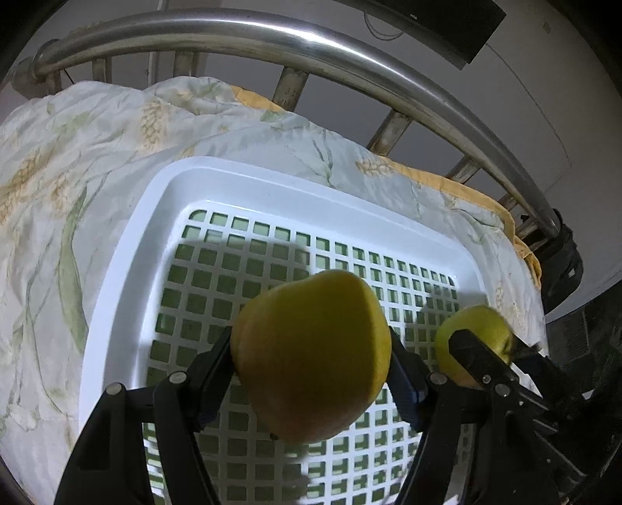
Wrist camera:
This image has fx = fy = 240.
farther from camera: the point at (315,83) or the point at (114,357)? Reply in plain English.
The point at (315,83) is the more distant one.
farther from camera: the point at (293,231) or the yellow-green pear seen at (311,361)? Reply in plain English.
The point at (293,231) is the more distant one.
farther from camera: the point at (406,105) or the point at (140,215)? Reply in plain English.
The point at (406,105) is the more distant one.
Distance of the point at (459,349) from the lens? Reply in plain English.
The camera is 0.116 m from the point at (459,349).
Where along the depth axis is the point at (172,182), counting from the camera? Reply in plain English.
0.131 m from the camera.
